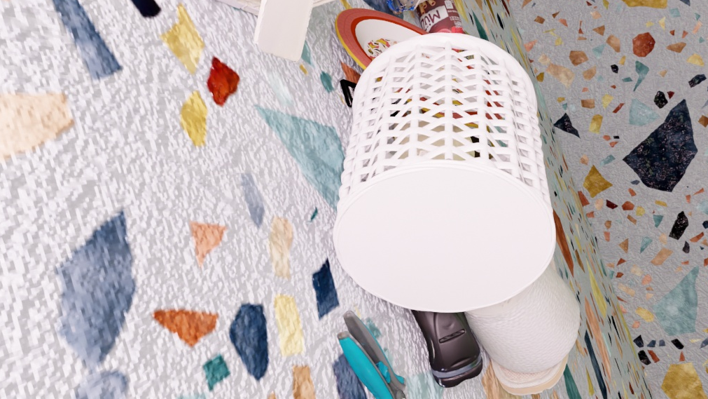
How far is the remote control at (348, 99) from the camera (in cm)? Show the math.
Opposite edges: (339, 80), (394, 116)
Real span across the line of sight ~ 7.6 cm
Apparent span = sqrt((394 - 339)**2 + (116 - 80)**2) = 66 px
Focal length ~ 640 px
Distance = focal length * real span / apparent span = 640 * 7.6 / 66 = 73.7 cm
